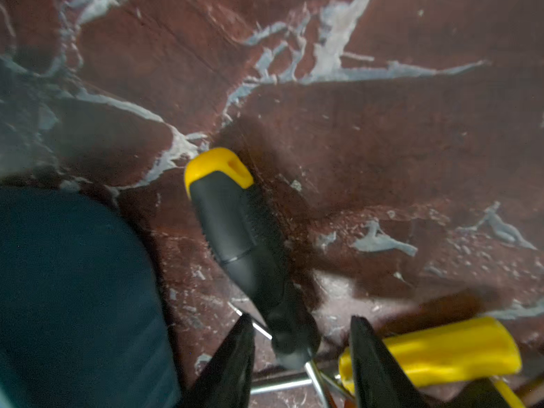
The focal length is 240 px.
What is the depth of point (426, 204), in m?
0.091
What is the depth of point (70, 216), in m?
0.094
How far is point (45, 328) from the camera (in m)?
0.071
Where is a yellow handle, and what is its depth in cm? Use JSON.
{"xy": [433, 351], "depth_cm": 9.1}
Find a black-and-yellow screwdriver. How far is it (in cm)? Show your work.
Pixel: (240, 235)
Edges: (205, 152), (302, 366)
Size in pixels = √((302 - 205)² + (366 - 152)²) = 235 px
True size ≈ 8.7 cm
Distance from the camera = focal length · true size / size in pixels = 240 · 8.7 / 235 = 8.9 cm
